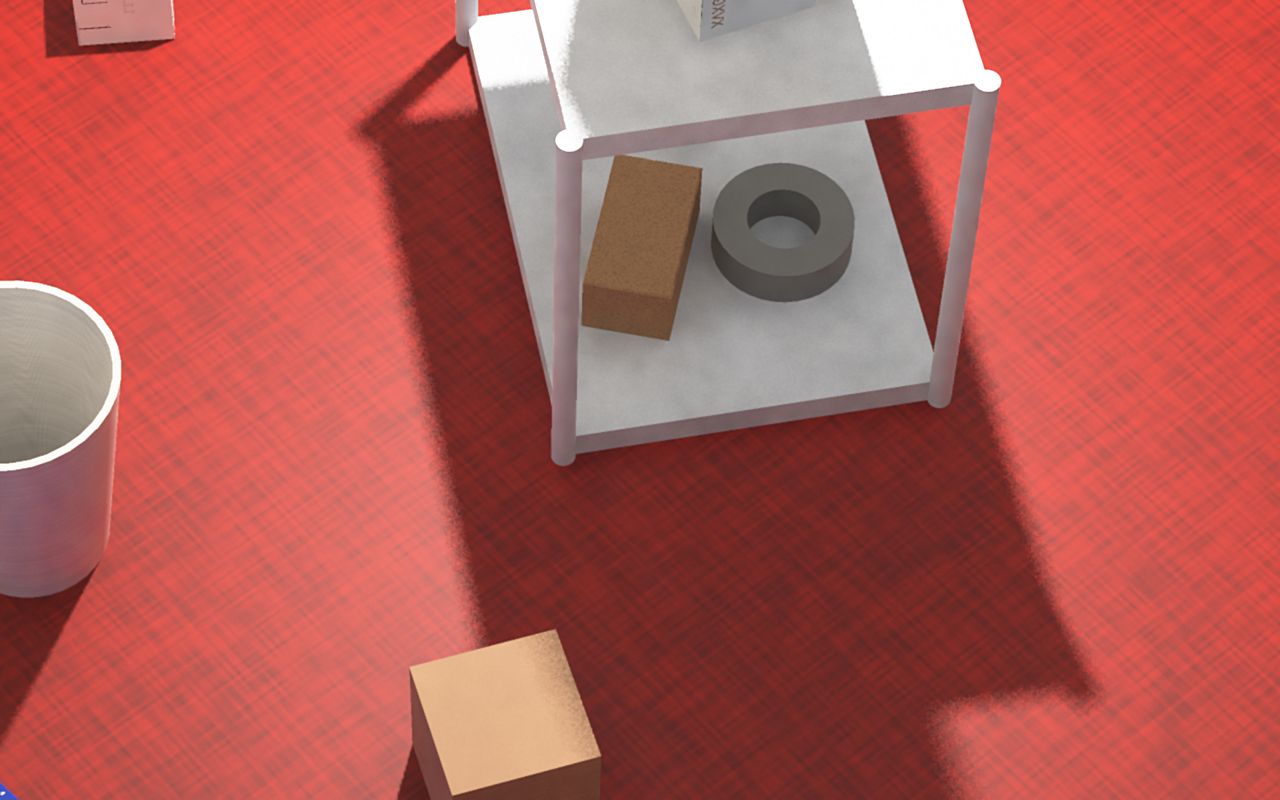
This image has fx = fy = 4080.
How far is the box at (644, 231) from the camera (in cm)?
180.8
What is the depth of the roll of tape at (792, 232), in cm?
176.5
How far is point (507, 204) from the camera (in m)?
1.793
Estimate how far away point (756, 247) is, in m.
1.751
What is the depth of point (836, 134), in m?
1.811
